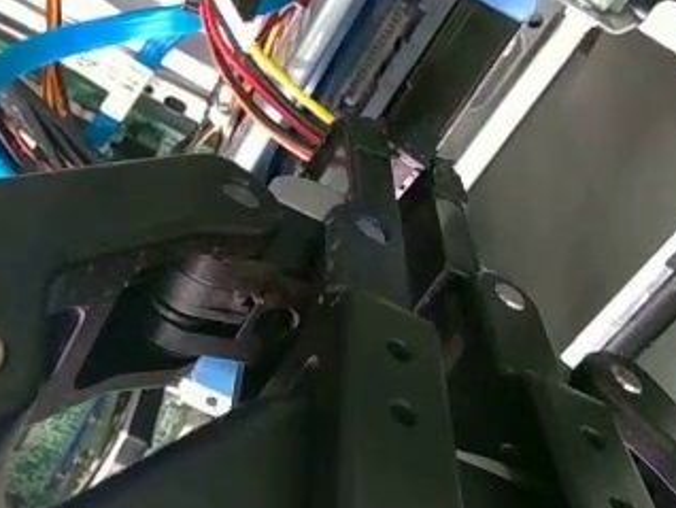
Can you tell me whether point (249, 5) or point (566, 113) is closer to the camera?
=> Point (249, 5)
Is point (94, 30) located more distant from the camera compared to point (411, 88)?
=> Yes
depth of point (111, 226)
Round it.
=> 9cm
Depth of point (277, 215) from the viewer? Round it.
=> 11cm
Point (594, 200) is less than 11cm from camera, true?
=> No
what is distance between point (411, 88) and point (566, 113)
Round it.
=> 14cm
